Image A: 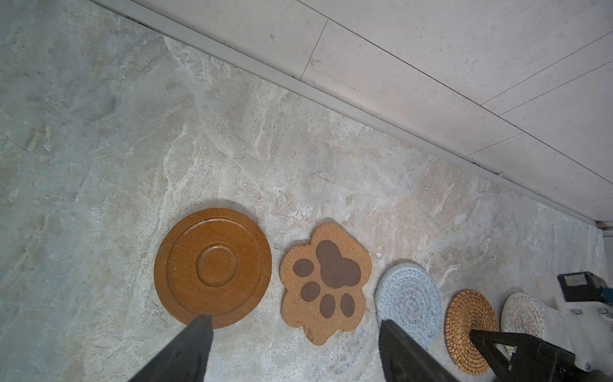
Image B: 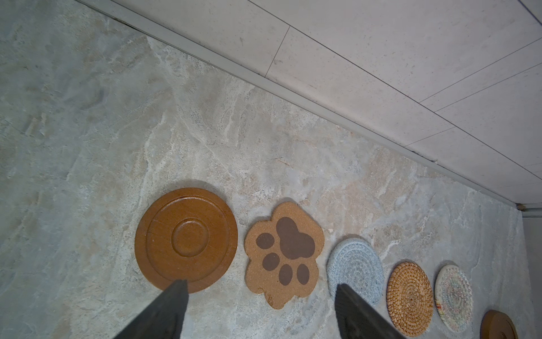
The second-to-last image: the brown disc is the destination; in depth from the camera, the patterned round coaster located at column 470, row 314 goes closer
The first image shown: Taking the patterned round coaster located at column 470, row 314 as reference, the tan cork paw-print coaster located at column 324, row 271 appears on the left side in the photo.
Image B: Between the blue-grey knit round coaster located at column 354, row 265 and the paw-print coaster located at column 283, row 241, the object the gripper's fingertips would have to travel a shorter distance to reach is the paw-print coaster.
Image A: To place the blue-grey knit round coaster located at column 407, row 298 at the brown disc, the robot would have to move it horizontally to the left in the image.
